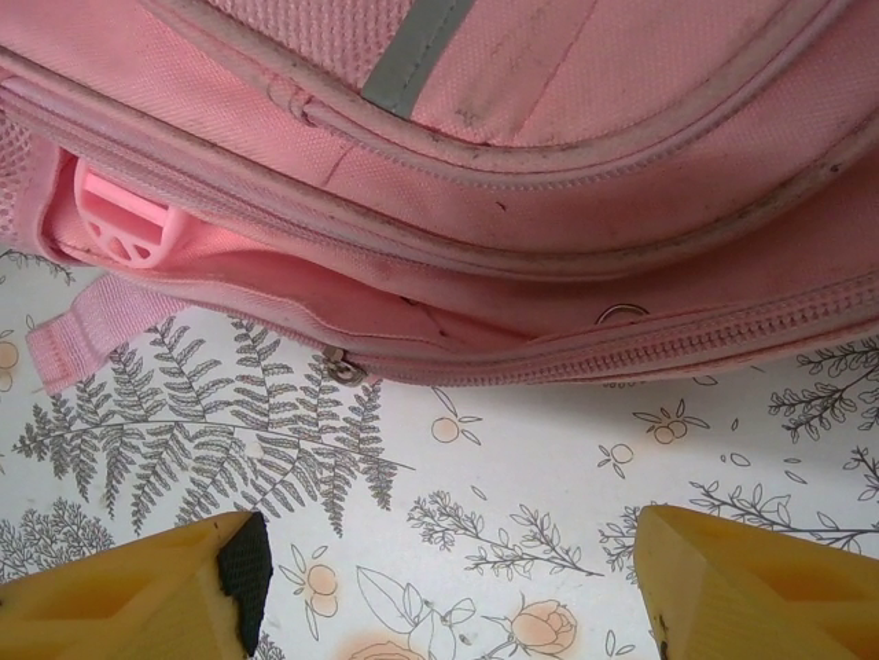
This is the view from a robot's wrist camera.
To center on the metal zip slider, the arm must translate left.
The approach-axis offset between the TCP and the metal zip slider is 0.076 meters.
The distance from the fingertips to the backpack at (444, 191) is 0.069 meters.
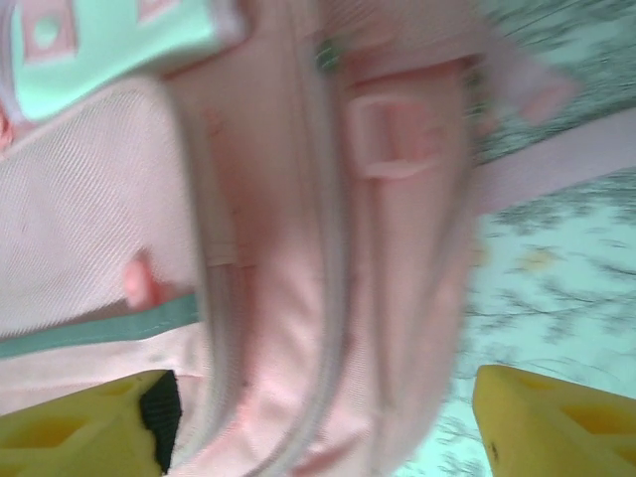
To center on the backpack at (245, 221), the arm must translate left.
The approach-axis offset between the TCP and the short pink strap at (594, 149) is 0.119 meters.
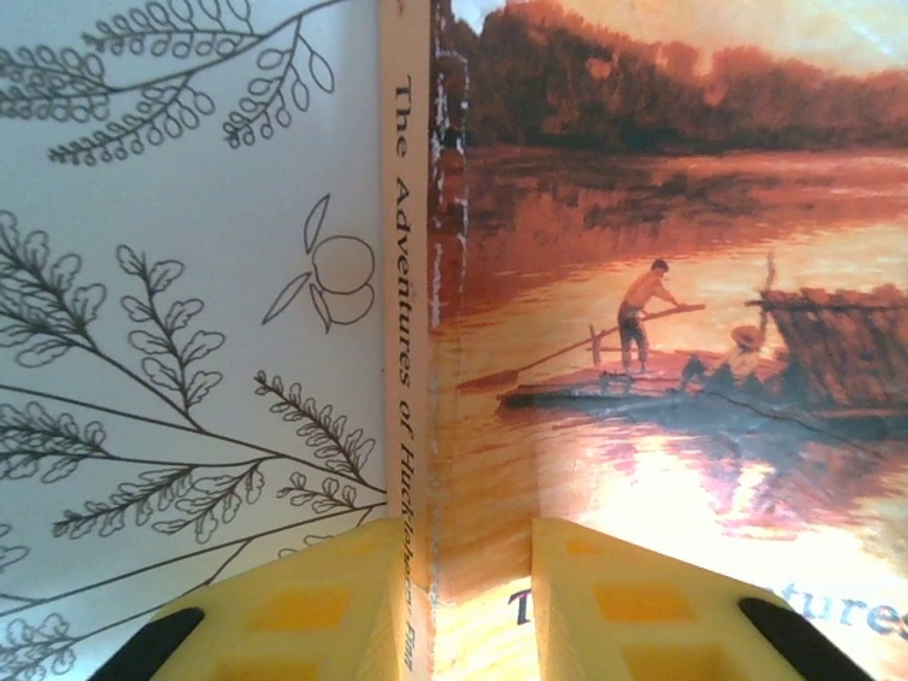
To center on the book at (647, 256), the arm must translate right.
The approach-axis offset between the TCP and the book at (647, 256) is 0.008 meters.
